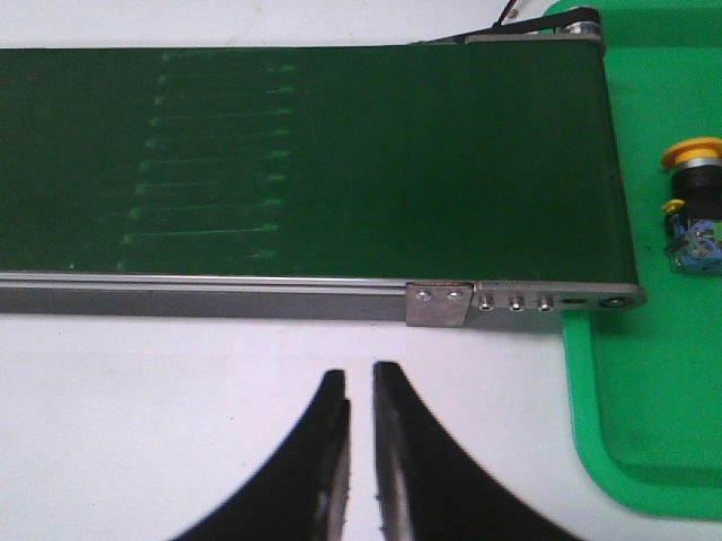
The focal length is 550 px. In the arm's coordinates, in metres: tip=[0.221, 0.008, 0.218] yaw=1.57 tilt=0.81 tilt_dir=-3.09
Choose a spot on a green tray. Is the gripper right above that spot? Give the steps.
Green tray: pixel (645, 365)
Spot straight below the gripper: (389, 471)
Offset right in the image ≈ 0.143 m
Offset up in the image ≈ 0.057 m
Image right, in the arm's axes = (cos(yaw), sin(yaw)) = (cos(1.57), sin(1.57)) = (0.001, 1.000)
Image up, in the arm's axes = (-sin(yaw), cos(yaw)) = (-1.000, 0.001)
Move = offset right × image right + offset up × image up = 0.143 × (0.001, 1.000) + 0.057 × (-1.000, 0.001) = (-0.057, 0.143) m
New position = tip + move = (0.221, 0.008) + (-0.057, 0.143) = (0.164, 0.151) m
Distance to move = √((-0.057)² + 0.143²) = 0.154 m
Lined up (within 0.02 m)? 0.154 ≥ 0.02, so no
